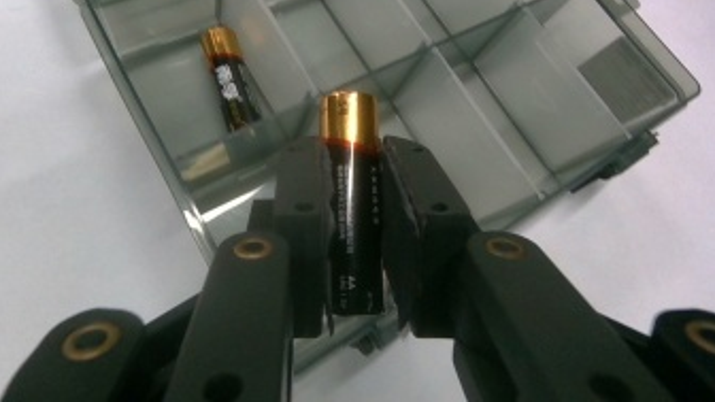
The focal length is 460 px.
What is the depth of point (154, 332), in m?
0.065
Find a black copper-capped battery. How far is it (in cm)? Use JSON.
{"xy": [347, 120], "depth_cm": 9.7}
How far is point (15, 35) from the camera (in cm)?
17.4
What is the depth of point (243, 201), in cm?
16.8
